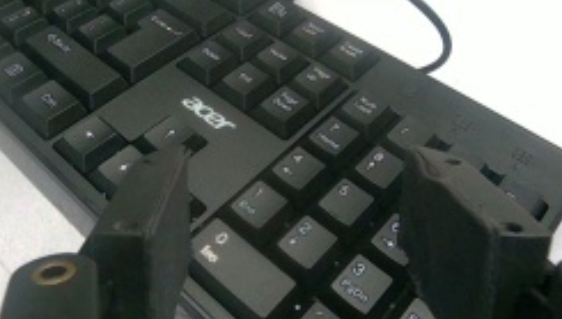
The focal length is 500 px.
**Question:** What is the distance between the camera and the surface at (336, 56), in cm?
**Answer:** 19.9 cm

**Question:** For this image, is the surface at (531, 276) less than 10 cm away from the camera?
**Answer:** yes

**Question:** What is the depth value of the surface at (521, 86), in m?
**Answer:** 0.230 m

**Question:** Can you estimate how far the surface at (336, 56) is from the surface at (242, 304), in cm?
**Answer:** 10.8 cm

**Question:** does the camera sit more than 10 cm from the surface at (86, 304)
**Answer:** no

